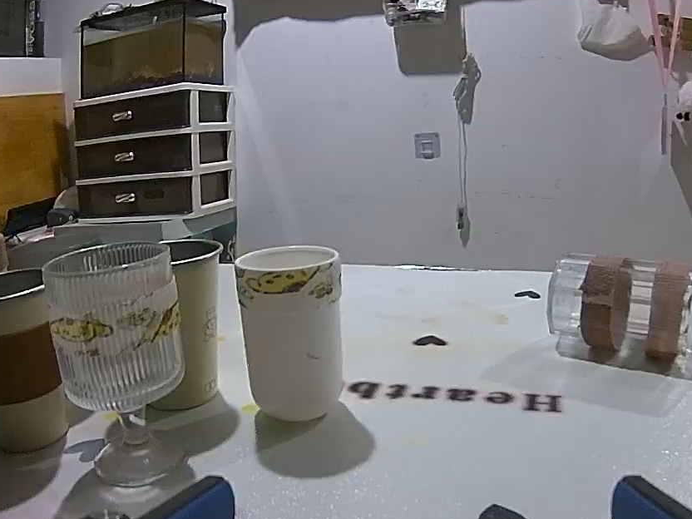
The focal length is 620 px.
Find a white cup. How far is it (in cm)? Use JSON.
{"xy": [288, 290], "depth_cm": 33.1}
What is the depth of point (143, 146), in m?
1.147
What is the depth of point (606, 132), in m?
1.172
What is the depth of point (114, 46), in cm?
111.8
